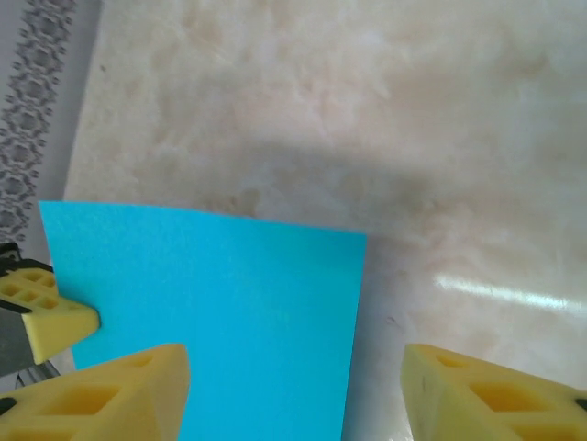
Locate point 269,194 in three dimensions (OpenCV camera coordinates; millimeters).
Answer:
(-20, -25, 296)

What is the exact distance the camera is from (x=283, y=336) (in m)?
0.184

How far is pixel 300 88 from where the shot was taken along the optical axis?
292 mm

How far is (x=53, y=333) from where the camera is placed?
20.8 centimetres

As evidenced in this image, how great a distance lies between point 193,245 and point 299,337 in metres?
0.071

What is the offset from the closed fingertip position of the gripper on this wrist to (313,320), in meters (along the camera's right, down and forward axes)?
(0.009, 0.011, 0.082)

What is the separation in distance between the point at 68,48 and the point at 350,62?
658 millimetres

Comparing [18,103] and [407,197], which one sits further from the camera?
[18,103]

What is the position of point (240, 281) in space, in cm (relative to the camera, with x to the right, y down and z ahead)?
(-2.7, 2.9, 18.2)

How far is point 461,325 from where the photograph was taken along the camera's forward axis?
18.6 centimetres

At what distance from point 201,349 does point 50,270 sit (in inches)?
4.92

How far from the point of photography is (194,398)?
21.7cm

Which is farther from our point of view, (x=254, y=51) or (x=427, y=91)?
(x=254, y=51)

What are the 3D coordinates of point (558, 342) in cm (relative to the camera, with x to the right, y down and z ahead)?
(11.8, 5.3, 16.0)

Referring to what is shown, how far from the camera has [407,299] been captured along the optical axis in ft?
0.681

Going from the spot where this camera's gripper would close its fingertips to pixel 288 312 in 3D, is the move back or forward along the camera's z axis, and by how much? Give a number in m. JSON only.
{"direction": "forward", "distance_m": 0.085}

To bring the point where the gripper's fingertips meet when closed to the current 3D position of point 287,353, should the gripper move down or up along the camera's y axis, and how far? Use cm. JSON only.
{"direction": "down", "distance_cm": 3.1}

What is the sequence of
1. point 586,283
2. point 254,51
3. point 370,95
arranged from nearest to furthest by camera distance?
point 586,283 → point 370,95 → point 254,51

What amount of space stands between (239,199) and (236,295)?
14.7 centimetres

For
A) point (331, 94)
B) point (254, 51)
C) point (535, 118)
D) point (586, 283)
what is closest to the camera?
point (586, 283)

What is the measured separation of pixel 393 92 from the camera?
0.235 m

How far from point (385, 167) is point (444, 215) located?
0.050 meters

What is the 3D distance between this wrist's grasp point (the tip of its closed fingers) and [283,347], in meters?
0.097

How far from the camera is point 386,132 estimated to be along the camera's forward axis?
0.234 m

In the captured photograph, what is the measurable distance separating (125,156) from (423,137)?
0.420m

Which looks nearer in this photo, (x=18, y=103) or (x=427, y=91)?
(x=427, y=91)

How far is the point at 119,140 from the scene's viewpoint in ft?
1.696
